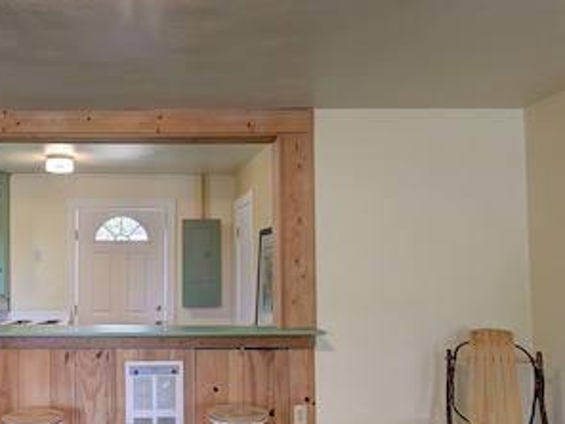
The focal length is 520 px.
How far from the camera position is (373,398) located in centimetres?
307

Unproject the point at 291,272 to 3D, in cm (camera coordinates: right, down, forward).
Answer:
(2, 36, 305)

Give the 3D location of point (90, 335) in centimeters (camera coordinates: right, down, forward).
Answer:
(-103, 66, 258)

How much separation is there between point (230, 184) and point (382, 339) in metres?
2.57

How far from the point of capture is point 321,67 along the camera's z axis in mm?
2551

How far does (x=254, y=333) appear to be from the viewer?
282 cm

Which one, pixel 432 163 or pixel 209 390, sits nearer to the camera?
pixel 209 390

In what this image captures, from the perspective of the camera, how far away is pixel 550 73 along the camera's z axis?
115 inches

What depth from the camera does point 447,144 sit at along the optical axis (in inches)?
132

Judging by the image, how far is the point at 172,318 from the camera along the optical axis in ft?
16.1

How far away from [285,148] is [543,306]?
168 cm

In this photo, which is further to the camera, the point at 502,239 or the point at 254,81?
the point at 502,239

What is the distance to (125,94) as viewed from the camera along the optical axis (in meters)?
2.64

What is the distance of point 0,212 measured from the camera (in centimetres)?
452

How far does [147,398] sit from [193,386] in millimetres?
265

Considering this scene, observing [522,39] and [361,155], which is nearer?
[522,39]

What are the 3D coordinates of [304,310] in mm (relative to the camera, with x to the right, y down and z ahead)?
(101, 571, 3018)

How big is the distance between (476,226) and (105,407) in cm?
236

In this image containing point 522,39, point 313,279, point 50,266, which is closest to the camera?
point 522,39

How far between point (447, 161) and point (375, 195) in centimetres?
46

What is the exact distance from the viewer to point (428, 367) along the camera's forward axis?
3.16m

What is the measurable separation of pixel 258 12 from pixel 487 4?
0.78m

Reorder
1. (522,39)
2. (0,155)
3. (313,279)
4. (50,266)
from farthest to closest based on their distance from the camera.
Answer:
(50,266), (0,155), (313,279), (522,39)
